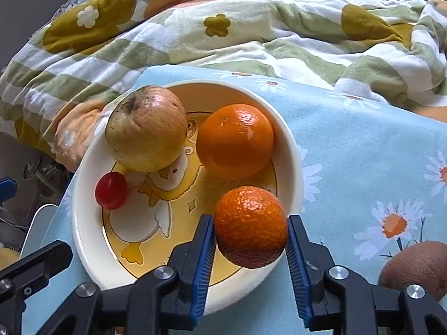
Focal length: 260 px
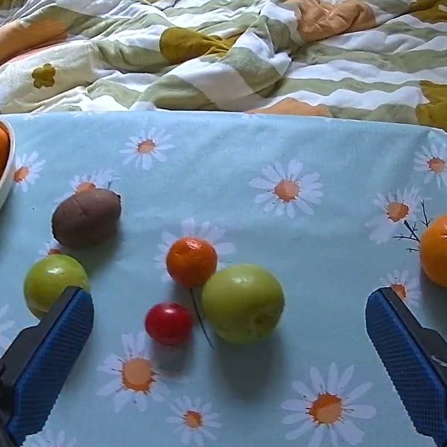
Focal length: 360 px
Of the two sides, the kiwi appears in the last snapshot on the left.
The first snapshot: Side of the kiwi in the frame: right.
